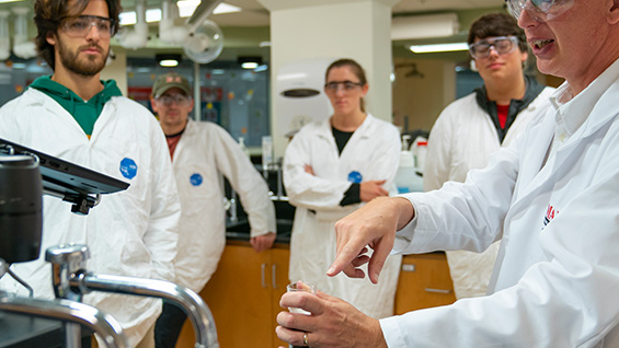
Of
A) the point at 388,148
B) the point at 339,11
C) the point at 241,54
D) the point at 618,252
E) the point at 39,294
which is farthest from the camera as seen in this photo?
the point at 241,54

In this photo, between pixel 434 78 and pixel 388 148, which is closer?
pixel 388 148

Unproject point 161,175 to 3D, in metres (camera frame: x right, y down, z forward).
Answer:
(-0.49, 0.01, 2.16)

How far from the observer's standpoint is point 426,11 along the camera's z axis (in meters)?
7.93

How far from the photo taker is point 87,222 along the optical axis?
1.86 m

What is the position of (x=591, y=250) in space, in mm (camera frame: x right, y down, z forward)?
(397, 107, 923)

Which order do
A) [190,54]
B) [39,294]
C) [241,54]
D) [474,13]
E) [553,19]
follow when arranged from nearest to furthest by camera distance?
1. [553,19]
2. [39,294]
3. [190,54]
4. [474,13]
5. [241,54]

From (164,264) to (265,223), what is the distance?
54.9 inches

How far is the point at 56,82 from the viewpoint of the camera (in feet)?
6.58

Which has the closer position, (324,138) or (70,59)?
(70,59)

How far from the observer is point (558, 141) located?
1.21m

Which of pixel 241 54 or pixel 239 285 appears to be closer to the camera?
pixel 239 285

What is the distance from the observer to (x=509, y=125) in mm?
2887

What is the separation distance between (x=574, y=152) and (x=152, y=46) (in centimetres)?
838

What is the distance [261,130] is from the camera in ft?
36.8

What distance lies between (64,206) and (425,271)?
184 centimetres

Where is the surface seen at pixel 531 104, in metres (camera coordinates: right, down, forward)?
(0.97, -0.30, 2.83)

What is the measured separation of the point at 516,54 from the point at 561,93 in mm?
1649

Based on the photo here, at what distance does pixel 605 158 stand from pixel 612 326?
256 millimetres

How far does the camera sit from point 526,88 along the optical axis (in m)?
2.90

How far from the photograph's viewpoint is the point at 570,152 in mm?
1115

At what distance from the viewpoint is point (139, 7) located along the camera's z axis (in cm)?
545

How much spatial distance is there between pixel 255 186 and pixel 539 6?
258 centimetres
